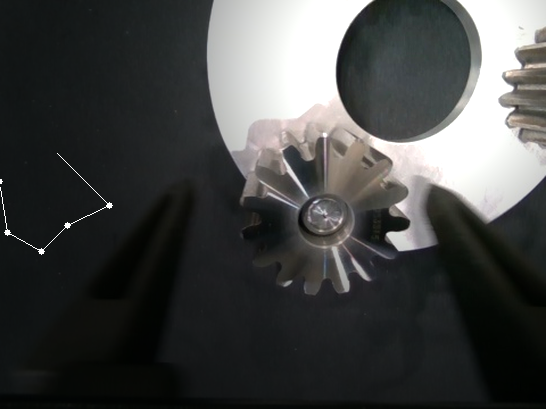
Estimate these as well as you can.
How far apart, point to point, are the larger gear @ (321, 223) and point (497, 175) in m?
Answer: about 0.082 meters
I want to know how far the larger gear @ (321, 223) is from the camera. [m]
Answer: about 0.112 meters
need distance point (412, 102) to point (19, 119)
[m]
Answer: about 0.150 meters
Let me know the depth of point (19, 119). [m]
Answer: about 0.141 meters
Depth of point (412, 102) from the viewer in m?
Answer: about 0.140 meters
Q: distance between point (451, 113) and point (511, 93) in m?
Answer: about 0.021 meters
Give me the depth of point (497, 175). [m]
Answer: about 0.144 meters
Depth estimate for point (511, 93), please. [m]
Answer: about 0.132 meters
